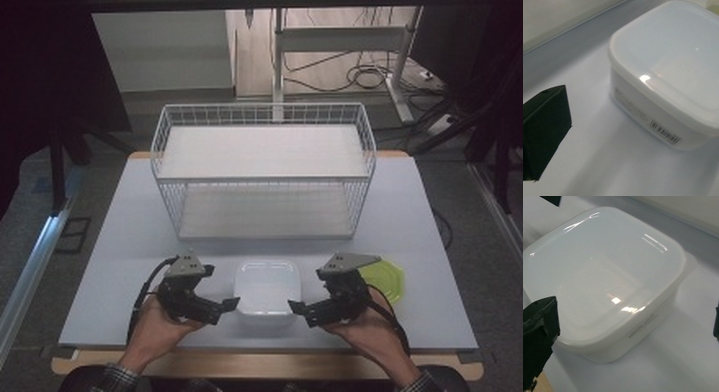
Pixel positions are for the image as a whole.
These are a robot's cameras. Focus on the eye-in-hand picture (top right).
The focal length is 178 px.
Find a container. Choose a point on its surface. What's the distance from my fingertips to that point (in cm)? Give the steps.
Where the fingertips would meet: pixel (652, 101), depth ≈ 11.2 cm
Container: pixel (685, 68), depth ≈ 13.1 cm
Ahead = object depth - fingertip depth = 13.1 - 11.2 = 1.9 cm
Right of the fingertips ≈ 2.7 cm
Down from the fingertips ≈ -2.3 cm
Distance = √(ahead² + right² + down²) = √(1.9² + 2.7² + (-2.3)²) = 4.0 cm
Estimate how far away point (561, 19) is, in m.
0.209
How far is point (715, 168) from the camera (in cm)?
16.1
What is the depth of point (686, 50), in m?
0.143
